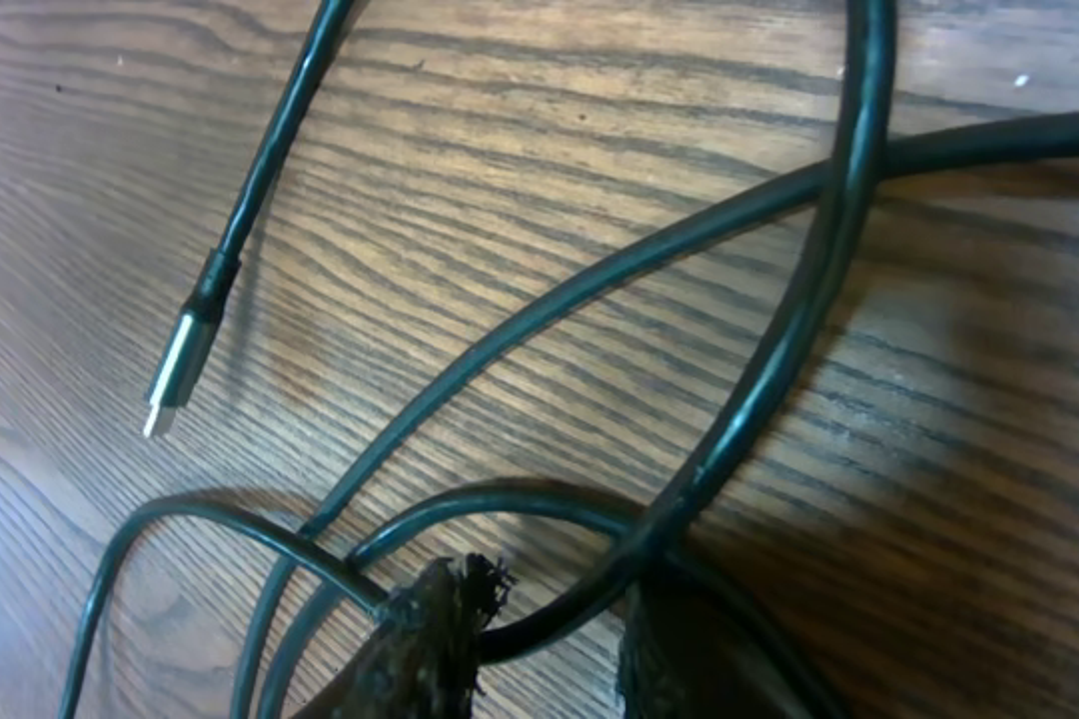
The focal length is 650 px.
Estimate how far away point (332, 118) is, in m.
0.13
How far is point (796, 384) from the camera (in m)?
0.09
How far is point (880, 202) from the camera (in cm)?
7.9
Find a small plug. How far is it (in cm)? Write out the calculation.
Position in the image: (186, 352)
Endpoints: (152, 436), (225, 257)
Apparent span = sqrt((225 - 152)^2 + (436 - 257)^2) = 193 px
Physical span ≈ 4.5 cm
Depth = focal length * physical span / apparent span = 650 * 4.5 / 193 = 15.2 cm
